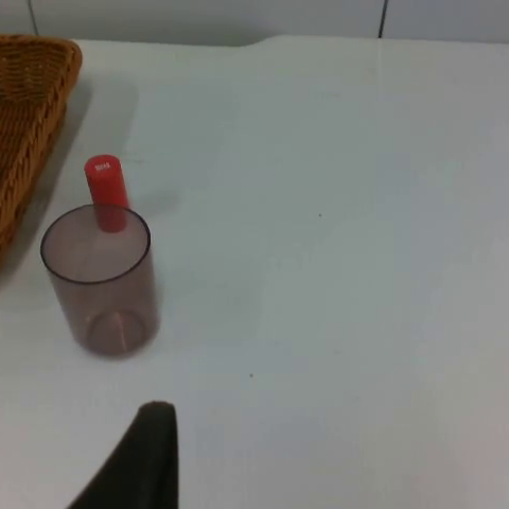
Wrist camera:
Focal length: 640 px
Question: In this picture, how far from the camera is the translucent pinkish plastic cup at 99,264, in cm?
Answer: Maybe 46.0cm.

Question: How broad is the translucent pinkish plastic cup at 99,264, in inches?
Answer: Something like 2.4in.

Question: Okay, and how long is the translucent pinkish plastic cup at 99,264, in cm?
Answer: Best guess, 10.6cm.

